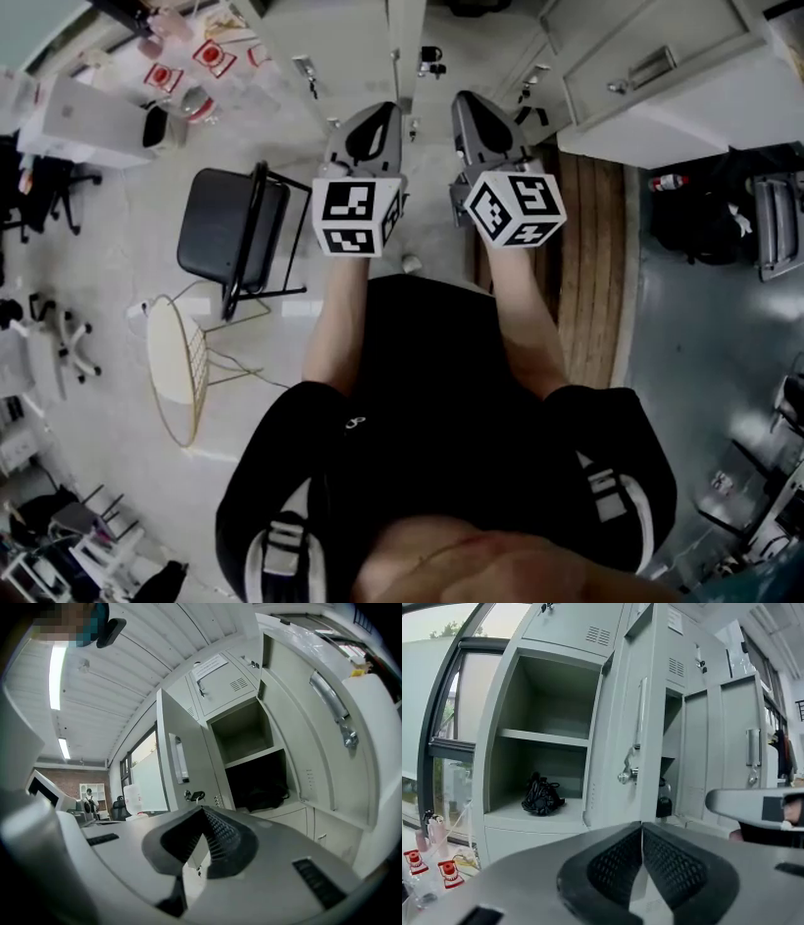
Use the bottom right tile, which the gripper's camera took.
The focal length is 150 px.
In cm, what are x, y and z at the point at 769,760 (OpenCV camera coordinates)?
(92.3, 1.0, 50.8)

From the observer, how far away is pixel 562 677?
45.3cm

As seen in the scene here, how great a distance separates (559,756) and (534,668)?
36.6cm

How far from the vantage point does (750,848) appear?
4.7 centimetres

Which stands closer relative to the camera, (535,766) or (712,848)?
(712,848)

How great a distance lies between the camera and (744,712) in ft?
0.818

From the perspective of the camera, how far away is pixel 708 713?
0.347 meters

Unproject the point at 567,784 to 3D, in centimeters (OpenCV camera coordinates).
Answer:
(-16.0, 9.0, 67.8)

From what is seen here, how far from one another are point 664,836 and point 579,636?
505 millimetres

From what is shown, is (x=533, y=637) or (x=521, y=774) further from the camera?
(x=521, y=774)

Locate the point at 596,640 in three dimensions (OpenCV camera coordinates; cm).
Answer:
(-3.9, -36.1, 36.1)

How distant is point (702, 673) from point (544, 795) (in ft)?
2.381

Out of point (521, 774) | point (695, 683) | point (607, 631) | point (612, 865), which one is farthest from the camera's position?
point (521, 774)

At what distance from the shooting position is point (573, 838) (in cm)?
9.2

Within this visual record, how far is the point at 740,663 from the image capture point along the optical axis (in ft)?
1.795

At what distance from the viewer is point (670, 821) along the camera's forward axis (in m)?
0.434

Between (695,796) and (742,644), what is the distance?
2727 mm

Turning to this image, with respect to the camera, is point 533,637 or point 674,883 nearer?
point 674,883

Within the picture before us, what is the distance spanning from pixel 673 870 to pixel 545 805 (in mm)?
379

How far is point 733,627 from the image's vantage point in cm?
114.7

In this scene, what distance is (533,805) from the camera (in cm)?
38.6

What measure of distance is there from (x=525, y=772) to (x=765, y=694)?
399.6 cm

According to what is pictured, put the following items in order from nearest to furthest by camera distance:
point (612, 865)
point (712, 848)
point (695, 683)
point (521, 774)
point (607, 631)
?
point (712, 848), point (612, 865), point (607, 631), point (695, 683), point (521, 774)
